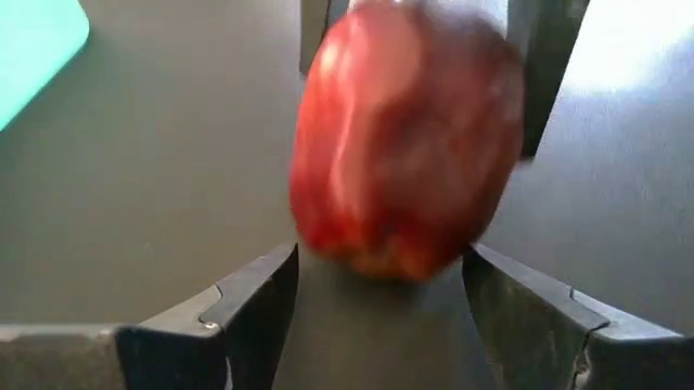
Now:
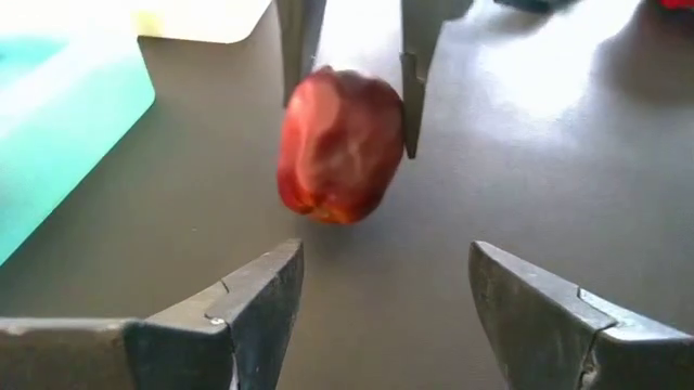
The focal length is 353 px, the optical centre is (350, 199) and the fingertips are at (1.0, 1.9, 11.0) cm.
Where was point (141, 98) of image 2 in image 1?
[70, 30]
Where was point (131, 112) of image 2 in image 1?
[58, 48]
